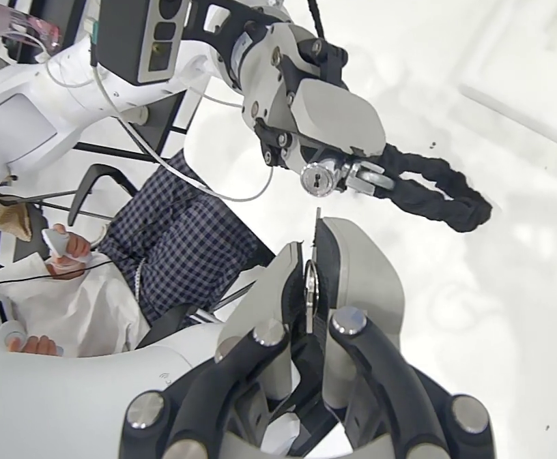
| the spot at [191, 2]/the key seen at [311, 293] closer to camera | the key seen at [311, 293] |
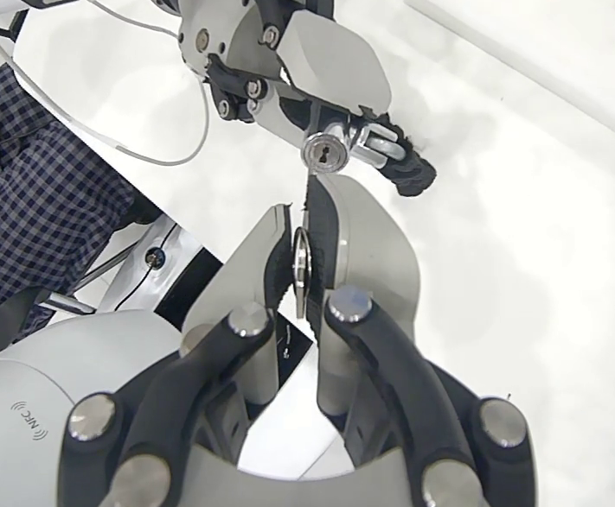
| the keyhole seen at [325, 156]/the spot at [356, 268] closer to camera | the spot at [356, 268] |
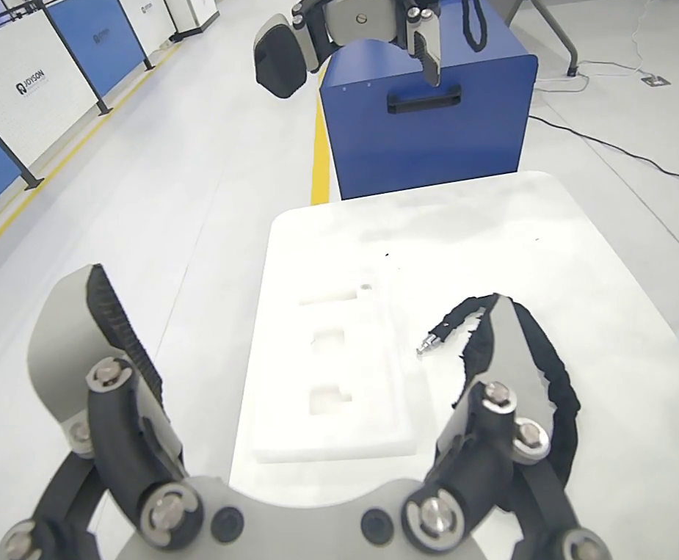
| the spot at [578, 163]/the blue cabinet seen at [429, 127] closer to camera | the blue cabinet seen at [429, 127] |
